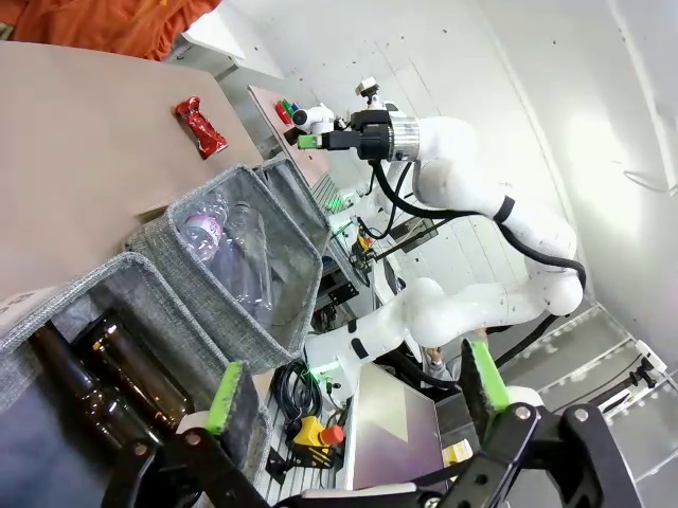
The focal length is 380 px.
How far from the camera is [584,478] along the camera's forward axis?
0.07 metres

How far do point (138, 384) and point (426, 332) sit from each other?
66.4 cm

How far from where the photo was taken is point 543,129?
295.8cm

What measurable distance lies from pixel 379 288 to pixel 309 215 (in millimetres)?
1206

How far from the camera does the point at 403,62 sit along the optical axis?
10.107ft

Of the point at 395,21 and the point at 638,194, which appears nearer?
the point at 638,194

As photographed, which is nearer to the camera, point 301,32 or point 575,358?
point 575,358

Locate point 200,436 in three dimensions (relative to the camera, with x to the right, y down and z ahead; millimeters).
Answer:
(-38, 49, 94)

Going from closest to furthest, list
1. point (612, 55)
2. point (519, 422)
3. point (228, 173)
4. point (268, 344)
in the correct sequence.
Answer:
point (519, 422)
point (268, 344)
point (228, 173)
point (612, 55)

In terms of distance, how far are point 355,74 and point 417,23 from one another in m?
0.75

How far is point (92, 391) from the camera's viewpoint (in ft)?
0.77

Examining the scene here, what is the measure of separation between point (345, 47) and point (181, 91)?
2852 mm

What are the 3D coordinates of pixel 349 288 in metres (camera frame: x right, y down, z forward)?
(0.052, 0.147, 2.026)

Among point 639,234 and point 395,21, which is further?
point 395,21

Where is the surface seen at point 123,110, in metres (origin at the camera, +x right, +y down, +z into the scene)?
(-0.327, -0.228, 0.488)

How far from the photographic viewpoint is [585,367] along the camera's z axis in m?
2.53

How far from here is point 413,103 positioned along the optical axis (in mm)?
3214

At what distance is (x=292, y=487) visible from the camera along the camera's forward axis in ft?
2.13

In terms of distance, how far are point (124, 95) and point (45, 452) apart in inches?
20.54

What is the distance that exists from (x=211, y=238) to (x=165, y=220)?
0.652 feet

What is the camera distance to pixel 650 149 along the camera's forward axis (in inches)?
65.25

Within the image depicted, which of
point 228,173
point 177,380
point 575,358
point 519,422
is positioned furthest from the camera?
point 575,358

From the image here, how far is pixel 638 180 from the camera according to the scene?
6.298 ft
